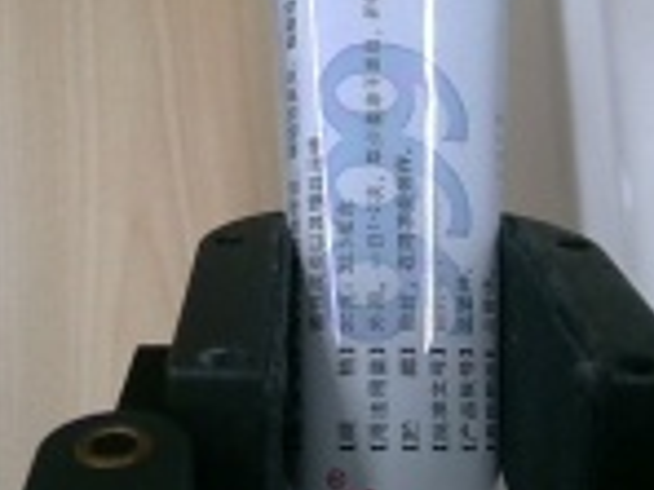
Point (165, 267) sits 0.282 metres from the camera.
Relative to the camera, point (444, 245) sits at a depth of 0.090 metres.
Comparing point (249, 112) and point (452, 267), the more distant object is point (249, 112).
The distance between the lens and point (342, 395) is 0.089 metres.
